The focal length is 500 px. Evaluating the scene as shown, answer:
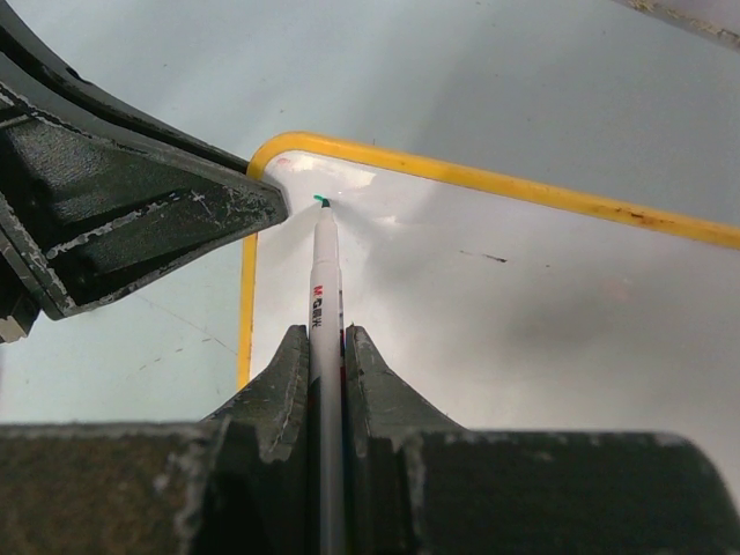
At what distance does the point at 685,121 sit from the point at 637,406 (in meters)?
0.273

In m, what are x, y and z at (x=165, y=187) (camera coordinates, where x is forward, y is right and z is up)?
(0.158, -0.067, 0.029)

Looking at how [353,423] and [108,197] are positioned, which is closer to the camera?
[353,423]

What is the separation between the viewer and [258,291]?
0.209 metres

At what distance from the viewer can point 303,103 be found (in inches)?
14.96

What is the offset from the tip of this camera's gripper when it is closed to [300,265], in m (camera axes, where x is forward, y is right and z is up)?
(0.049, -0.016, 0.022)

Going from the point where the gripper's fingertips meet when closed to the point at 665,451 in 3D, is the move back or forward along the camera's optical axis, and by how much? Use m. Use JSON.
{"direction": "back", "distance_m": 0.113}

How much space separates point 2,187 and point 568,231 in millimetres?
173

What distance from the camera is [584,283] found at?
177mm

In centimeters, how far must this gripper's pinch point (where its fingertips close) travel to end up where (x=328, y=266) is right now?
2.2

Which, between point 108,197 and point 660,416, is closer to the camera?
point 108,197

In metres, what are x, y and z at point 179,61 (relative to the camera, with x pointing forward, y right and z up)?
(0.391, -0.155, 0.175)

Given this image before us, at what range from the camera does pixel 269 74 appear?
1.272 ft

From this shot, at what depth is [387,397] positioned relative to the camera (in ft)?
0.296

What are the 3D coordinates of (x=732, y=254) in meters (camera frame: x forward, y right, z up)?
(0.164, 0.113, 0.007)

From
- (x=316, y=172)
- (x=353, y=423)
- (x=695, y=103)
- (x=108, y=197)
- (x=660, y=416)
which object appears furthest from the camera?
(x=695, y=103)

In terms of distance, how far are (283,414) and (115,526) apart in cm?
5.2

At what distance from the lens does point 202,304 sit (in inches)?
13.10

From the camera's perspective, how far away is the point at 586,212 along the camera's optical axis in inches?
6.50

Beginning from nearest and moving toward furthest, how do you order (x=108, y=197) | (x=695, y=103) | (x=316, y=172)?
1. (x=108, y=197)
2. (x=316, y=172)
3. (x=695, y=103)

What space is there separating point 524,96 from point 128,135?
1.036ft

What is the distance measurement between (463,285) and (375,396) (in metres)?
0.103

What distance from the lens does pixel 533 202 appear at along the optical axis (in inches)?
6.57

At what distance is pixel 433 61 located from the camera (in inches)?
15.43

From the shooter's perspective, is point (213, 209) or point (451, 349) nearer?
point (213, 209)

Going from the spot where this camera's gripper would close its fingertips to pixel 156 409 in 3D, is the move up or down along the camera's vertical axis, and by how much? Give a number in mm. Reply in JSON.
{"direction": "down", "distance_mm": 68}

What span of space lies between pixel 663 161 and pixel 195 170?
34.1cm
